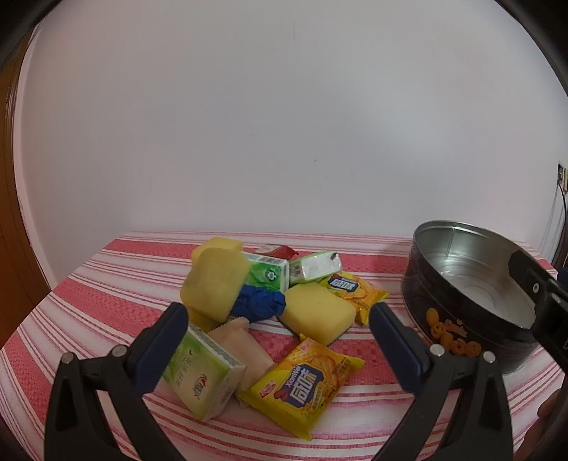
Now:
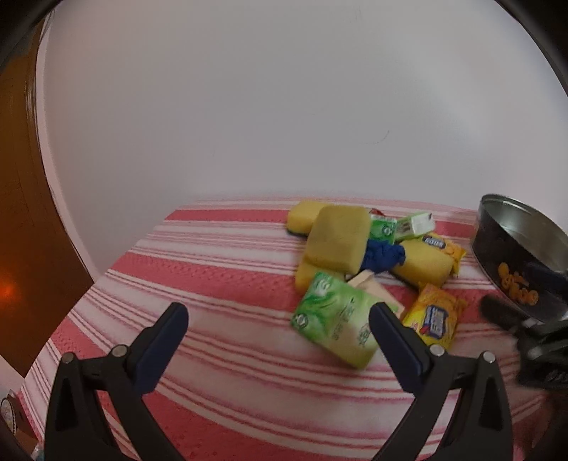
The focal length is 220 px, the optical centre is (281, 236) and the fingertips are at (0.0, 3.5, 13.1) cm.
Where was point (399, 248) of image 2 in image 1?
[277, 296]
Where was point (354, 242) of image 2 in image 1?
[217, 290]
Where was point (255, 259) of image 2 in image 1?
[157, 295]
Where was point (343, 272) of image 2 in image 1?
[210, 319]
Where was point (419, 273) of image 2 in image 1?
[300, 324]
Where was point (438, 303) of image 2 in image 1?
[313, 363]
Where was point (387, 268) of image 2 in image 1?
[267, 316]
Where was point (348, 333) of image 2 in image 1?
[187, 382]
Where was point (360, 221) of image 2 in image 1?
[230, 267]
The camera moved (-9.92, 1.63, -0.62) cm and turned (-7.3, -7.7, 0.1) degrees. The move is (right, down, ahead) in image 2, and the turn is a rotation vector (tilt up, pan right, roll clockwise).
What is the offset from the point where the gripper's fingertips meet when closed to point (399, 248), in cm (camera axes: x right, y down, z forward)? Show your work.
In image 1: (277, 296)
Lens distortion: too large to triangulate
Estimated depth ≈ 19.8 cm
Right of the camera ≈ 11.9 cm
Down from the camera ≈ 1.2 cm
Offset = (right, down, depth) − fingertips = (11.9, 1.2, 19.8) − (0.0, 3.5, 13.1) = (11.9, -2.3, 6.7) cm
Would closing now pinch that exact spot? no
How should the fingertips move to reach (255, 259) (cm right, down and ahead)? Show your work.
In image 1: (157, 295)
Lens distortion: too large to triangulate
Estimated depth ≈ 30.3 cm
Right of the camera = (x − centre x) × depth / focal length = (255 − 281) × 30.3 / 220 = -3.6 cm
Down from the camera = (y − centre y) × depth / focal length = (259 − 236) × 30.3 / 220 = 3.2 cm
Offset = (right, down, depth) − fingertips = (-3.6, 3.2, 30.3) − (0.0, 3.5, 13.1) = (-3.6, -0.3, 17.2) cm
Would closing now pinch that exact spot? no
